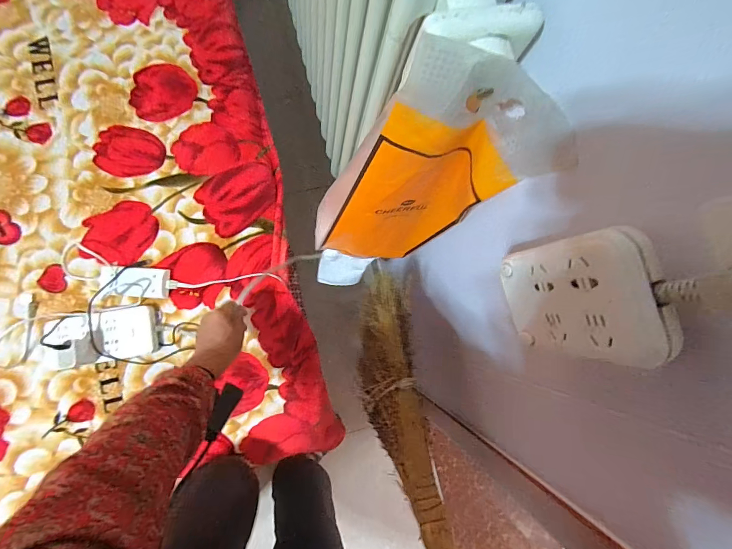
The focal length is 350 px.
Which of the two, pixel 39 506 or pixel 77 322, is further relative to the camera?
pixel 77 322

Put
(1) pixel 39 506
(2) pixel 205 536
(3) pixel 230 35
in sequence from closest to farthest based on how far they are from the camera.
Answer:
(1) pixel 39 506 → (2) pixel 205 536 → (3) pixel 230 35

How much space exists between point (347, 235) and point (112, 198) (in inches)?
20.60

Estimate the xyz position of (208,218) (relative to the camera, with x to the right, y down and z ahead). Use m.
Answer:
(-0.322, -0.115, 0.725)

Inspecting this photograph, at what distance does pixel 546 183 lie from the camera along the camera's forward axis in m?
0.32

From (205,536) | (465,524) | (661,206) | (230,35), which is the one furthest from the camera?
(465,524)

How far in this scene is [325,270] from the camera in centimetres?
71.7

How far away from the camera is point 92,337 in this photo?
664 millimetres

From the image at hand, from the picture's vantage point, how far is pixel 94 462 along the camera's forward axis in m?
0.30

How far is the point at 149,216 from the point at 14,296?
29.5 centimetres

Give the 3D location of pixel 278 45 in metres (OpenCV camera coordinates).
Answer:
(-0.316, -0.827, 1.276)

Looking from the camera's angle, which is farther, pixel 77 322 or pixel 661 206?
pixel 77 322

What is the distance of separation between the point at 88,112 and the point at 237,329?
1.932 feet

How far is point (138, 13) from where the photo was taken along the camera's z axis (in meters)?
0.76

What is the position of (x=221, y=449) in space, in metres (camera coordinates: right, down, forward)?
(-0.276, 0.334, 0.674)

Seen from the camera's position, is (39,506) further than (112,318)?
No

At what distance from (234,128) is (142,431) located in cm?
62.5

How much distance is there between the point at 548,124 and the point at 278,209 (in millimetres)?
570

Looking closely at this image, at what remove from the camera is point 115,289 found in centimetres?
68.8

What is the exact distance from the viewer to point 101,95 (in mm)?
737

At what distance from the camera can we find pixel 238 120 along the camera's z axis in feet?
2.50

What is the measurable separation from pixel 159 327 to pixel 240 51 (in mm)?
626

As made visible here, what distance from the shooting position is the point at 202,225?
0.72m
